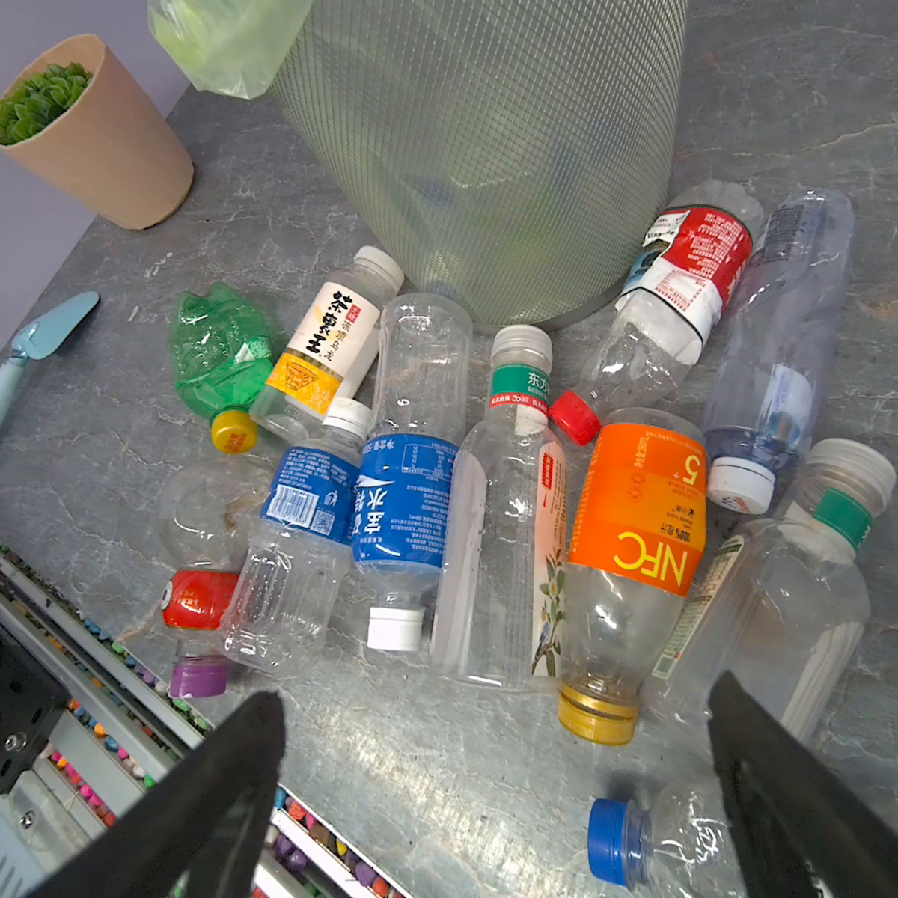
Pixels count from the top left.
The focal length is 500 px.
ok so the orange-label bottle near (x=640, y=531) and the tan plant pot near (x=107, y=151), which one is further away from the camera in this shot The tan plant pot
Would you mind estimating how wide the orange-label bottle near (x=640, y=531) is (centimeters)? 6.3cm
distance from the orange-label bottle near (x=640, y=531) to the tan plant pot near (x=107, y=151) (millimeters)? 581mm
